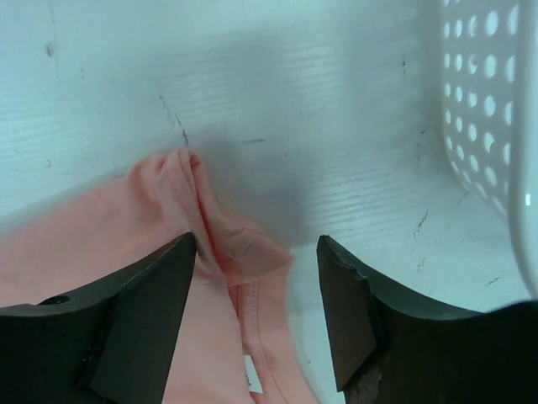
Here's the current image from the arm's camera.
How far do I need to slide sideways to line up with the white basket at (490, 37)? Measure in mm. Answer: Right by 72 mm
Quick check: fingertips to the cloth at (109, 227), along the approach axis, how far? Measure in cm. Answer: Approx. 1.4 cm
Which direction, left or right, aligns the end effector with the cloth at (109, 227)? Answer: Left
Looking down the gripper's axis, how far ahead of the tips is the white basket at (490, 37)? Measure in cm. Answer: Approx. 2.0 cm
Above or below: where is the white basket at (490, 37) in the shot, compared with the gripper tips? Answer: Above
